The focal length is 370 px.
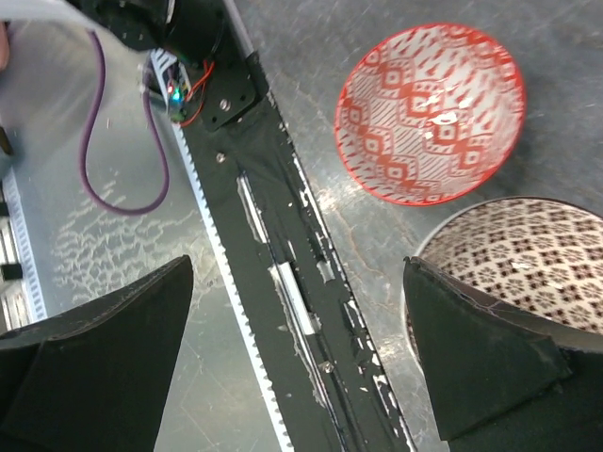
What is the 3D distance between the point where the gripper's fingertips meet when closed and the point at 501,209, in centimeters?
11.5

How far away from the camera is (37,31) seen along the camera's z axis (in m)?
0.553

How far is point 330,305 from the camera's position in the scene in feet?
1.073

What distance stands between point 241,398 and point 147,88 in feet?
1.196

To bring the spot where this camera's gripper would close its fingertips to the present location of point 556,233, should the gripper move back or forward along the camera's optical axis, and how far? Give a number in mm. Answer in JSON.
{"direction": "forward", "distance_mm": 45}

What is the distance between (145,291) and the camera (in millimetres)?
105

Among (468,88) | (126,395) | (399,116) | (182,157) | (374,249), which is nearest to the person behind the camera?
(126,395)

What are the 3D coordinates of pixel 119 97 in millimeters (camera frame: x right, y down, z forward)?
(-230, -164, 461)

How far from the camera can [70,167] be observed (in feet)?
1.667

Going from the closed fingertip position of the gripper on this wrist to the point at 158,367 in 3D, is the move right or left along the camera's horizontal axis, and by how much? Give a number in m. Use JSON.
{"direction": "left", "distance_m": 0.042}

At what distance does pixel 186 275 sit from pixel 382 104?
0.211 meters

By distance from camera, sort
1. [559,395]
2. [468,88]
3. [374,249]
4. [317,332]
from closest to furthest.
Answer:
[559,395] → [468,88] → [374,249] → [317,332]

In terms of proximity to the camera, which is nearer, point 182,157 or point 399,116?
point 399,116

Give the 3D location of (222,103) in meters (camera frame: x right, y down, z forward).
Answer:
(-0.080, -0.126, 0.373)

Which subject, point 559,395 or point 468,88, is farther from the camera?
point 468,88

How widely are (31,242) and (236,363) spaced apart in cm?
40.2

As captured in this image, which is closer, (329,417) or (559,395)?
(559,395)

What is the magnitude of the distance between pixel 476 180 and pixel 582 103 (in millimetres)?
97

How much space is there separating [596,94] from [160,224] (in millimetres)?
410

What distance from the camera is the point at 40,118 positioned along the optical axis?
546mm

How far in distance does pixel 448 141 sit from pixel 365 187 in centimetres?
7.7

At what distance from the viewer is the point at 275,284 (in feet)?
1.152

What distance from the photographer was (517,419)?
7.3 centimetres

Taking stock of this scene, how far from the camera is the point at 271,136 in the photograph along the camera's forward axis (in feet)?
1.166

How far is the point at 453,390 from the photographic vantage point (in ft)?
0.329

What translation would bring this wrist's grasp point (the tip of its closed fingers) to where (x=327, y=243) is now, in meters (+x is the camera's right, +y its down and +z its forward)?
(0.025, -0.002, 0.178)

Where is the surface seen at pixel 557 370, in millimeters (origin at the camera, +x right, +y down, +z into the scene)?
(42, 24, 60)
